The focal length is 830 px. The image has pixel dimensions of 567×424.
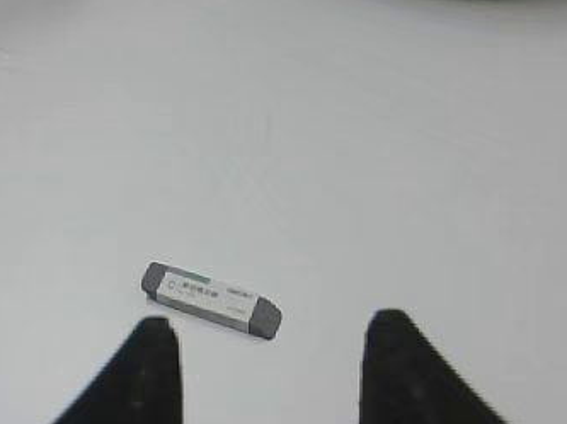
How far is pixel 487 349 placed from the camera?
36.2 cm

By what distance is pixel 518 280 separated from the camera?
1.258ft

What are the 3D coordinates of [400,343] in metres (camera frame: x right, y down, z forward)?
(0.015, 0.017, 0.107)

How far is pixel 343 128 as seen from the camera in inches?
17.01

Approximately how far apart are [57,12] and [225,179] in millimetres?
152

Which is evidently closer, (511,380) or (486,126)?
(511,380)

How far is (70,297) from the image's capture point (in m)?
0.37

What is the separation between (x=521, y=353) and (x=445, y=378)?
0.28 metres

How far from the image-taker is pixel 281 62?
458mm

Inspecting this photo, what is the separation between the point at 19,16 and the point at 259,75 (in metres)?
0.14

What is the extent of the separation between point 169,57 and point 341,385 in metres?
0.21

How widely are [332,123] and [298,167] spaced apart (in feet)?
0.11

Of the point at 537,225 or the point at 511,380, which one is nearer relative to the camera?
the point at 511,380

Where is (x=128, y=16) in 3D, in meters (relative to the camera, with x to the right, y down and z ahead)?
(-0.088, -0.111, 0.474)

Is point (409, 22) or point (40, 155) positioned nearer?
point (40, 155)

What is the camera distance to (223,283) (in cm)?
36.7

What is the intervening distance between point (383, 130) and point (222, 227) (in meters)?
0.10

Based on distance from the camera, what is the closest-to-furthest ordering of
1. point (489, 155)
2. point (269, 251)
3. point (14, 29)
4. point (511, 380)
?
point (511, 380) < point (269, 251) < point (489, 155) < point (14, 29)

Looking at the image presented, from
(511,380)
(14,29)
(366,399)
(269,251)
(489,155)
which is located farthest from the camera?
(14,29)

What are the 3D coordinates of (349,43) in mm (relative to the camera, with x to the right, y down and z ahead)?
(37, -95, 470)

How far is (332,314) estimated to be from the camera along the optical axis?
368 millimetres

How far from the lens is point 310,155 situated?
1.379ft

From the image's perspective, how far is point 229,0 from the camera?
486mm
